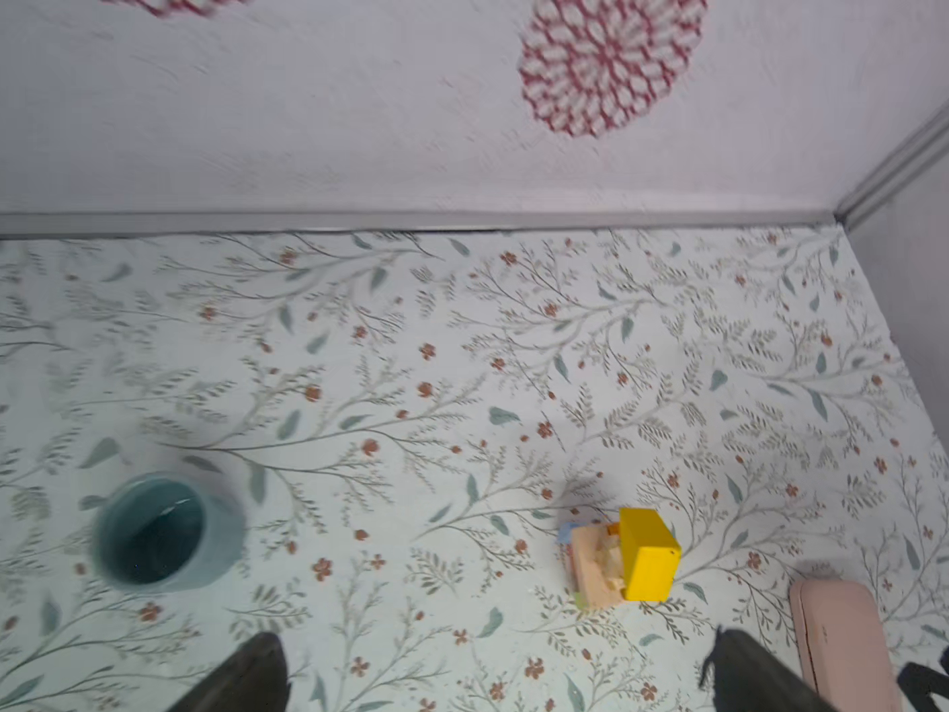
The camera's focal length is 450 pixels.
Is the breadth of the yellow block smaller than 9.1 centimetres? Yes.
In this picture, how far from the camera is the yellow block? A rough figure will do. Roughly 29 centimetres from the viewpoint.
how far is it the grey-blue mug located at (169,525) to the yellow block located at (648,547)
A rough figure will do. It's about 37 centimetres.
